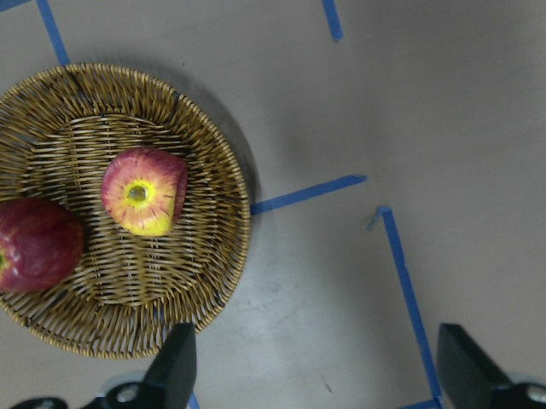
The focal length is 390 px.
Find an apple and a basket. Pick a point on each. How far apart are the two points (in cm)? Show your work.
Apple: at (145, 181), depth: about 28.6 cm
Basket: at (71, 117), depth: about 32.8 cm
Difference across the image: about 9.4 cm
Depth difference = 32.8 - 28.6 = 4.2 cm
Distance = sqrt(difference across the image^2 + depth difference^2) = sqrt(9.4^2 + 4.2^2) = 10.3 cm
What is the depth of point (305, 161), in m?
0.341
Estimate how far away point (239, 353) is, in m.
0.372
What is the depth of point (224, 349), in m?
0.371
